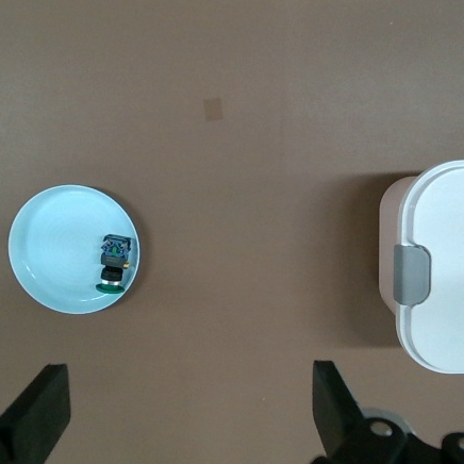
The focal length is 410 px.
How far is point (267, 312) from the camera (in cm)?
60.2
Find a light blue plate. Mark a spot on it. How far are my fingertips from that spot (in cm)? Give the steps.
Where the fingertips would meet: at (193, 369), depth ≈ 16.4 cm
Light blue plate: at (61, 227), depth ≈ 58.8 cm
Forward = object depth − fingertip depth = 58.8 − 16.4 = 42.4 cm
Right of the fingertips ≈ -21.6 cm
Down from the fingertips ≈ -4.2 cm
Total distance = √(forward² + right² + down²) = √(42.4² + (-21.6)² + (-4.2)²) = 47.8 cm
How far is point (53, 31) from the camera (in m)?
0.55
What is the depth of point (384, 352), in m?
0.61
